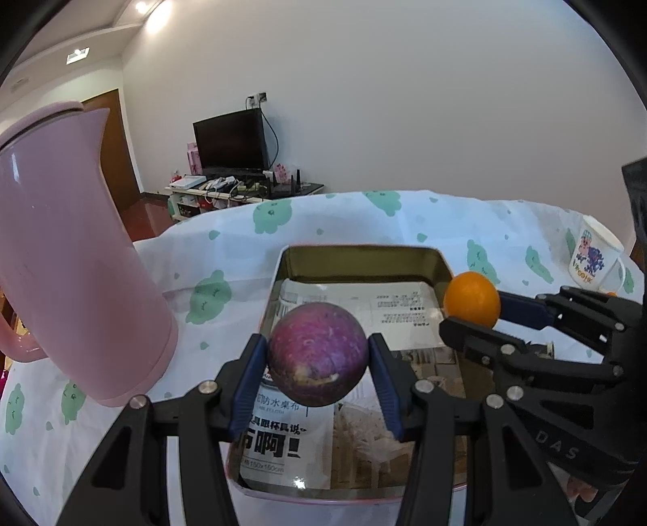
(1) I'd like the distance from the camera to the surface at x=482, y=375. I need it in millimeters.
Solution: Approx. 131 millimeters.
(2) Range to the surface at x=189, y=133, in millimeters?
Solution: Approx. 1879 millimeters.
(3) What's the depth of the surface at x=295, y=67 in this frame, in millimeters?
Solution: Approx. 1099 millimeters.
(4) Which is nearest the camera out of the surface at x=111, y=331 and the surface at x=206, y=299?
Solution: The surface at x=111, y=331.
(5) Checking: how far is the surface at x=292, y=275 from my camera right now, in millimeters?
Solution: Approx. 250 millimeters.
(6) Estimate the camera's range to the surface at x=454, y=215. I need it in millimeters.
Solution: Approx. 274 millimeters.
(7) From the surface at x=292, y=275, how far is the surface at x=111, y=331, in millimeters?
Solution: Approx. 177 millimeters.
